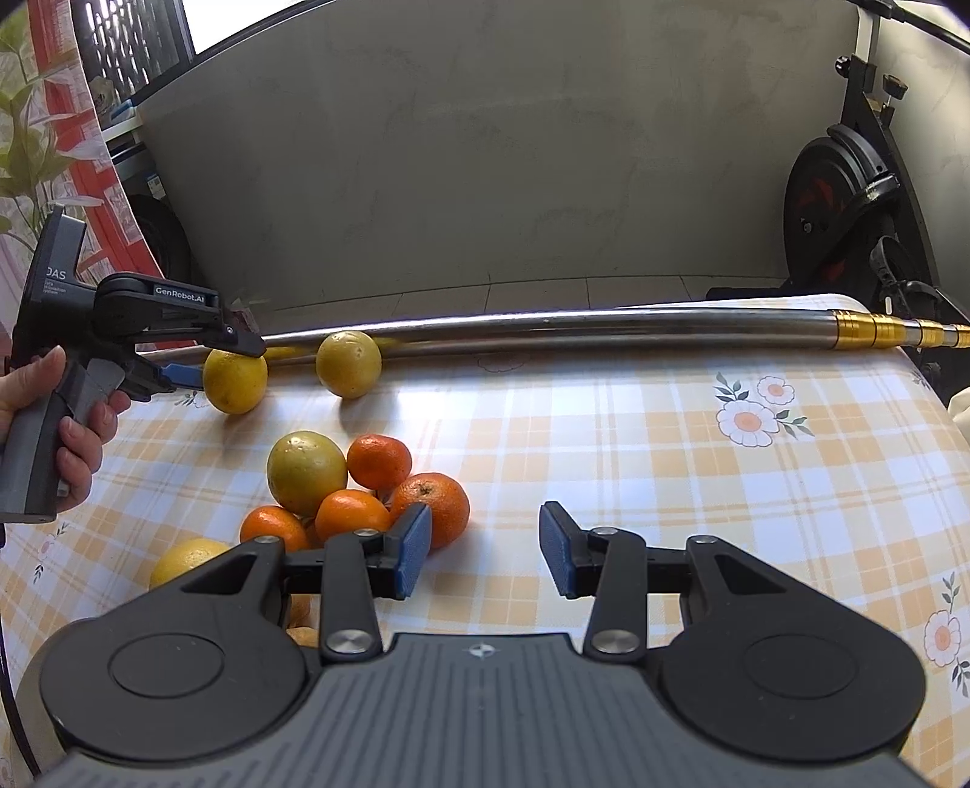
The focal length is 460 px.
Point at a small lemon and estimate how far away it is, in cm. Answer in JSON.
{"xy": [348, 357], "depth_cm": 29.3}
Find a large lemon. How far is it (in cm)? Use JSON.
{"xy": [234, 381], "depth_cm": 30.5}
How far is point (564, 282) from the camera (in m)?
1.327
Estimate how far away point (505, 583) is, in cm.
19.6
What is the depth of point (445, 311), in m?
1.326
